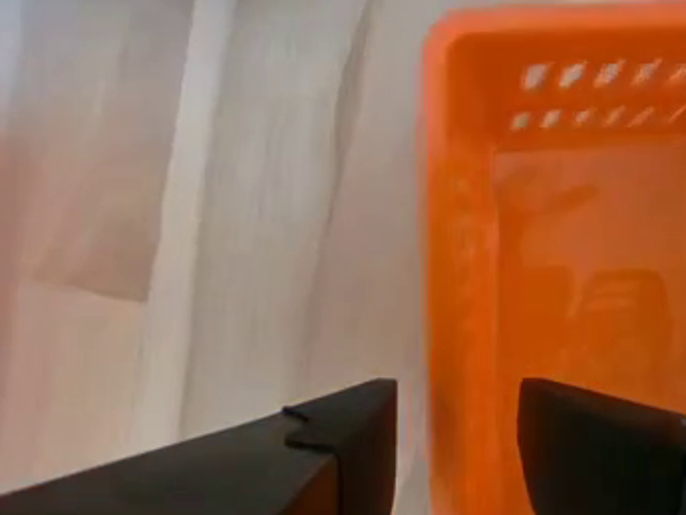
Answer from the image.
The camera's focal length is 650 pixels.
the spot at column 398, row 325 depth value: 18 cm.
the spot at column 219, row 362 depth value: 19 cm.
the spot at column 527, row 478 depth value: 10 cm.
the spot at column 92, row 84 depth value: 19 cm.
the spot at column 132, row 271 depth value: 19 cm.
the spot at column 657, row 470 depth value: 6 cm.
